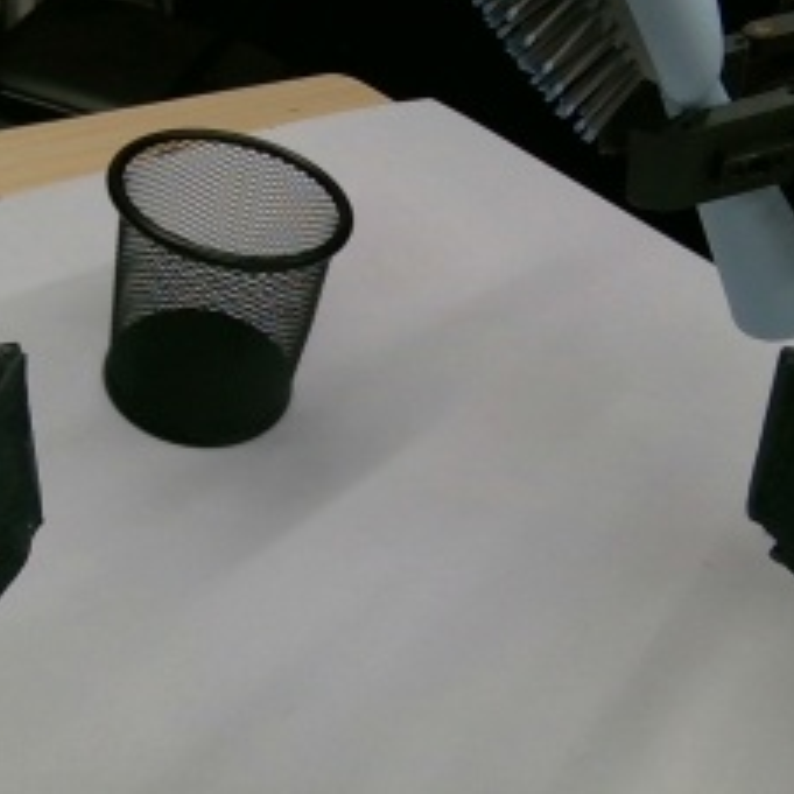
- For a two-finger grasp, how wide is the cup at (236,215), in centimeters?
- 7.4 centimeters
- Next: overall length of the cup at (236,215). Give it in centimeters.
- 12.6 centimeters
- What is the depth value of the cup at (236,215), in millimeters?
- 332 millimeters
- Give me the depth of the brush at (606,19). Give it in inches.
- 6.0 inches
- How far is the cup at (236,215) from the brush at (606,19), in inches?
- 8.1 inches
